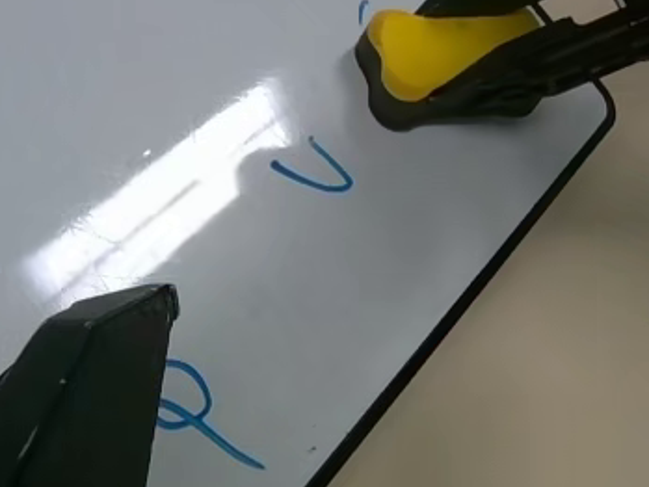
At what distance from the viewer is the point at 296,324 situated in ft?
0.728

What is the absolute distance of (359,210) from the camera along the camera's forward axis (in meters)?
0.248

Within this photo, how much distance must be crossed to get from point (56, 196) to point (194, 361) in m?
0.058

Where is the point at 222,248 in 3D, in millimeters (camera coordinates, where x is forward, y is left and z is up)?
(220, 30, -1)

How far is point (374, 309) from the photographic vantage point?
0.774 ft

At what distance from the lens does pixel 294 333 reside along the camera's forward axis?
0.724 ft

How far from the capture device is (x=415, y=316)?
0.792 feet

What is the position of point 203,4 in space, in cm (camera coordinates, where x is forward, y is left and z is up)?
(24.6, 4.0, 8.0)

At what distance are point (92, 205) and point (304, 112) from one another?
3.19 inches

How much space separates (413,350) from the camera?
0.775 feet

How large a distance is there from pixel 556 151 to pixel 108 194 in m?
0.179

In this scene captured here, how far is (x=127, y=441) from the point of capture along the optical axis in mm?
84

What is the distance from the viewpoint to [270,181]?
0.236 m

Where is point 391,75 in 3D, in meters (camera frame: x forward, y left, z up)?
(0.237, -0.022, 0.054)

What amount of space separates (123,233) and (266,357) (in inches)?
2.11

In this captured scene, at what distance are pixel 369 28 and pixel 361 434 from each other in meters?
0.133

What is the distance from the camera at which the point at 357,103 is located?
26.4 centimetres

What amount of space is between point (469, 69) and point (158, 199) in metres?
0.108
